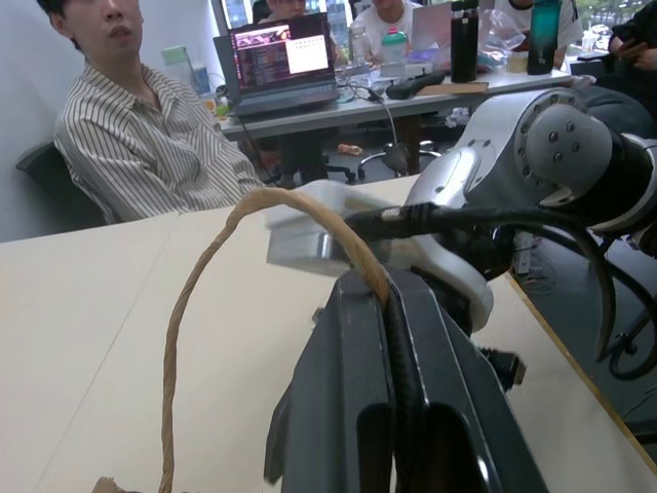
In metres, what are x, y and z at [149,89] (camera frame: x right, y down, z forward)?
(-0.433, -0.379, 0.962)

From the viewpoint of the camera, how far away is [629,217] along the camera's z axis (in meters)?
0.250

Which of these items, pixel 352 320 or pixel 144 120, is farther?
pixel 144 120

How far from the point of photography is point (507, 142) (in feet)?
0.691

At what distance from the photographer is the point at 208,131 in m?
1.052

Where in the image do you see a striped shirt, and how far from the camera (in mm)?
(145, 149), 885 mm

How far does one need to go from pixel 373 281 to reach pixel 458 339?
0.019 metres

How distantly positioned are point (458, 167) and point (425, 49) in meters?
1.315

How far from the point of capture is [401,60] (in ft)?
4.363

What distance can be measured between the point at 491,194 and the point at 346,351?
0.583 ft

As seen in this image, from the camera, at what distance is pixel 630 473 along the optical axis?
25.4cm

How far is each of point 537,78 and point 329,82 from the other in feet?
1.962

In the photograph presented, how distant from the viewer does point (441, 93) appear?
1.087 meters

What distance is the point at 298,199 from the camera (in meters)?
0.088

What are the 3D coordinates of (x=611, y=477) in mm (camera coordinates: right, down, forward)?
(177, 145, 255)

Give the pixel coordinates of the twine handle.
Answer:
[181,311]

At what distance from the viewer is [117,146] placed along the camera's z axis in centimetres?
84.7

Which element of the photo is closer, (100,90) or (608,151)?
(608,151)

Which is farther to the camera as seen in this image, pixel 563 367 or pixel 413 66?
pixel 413 66
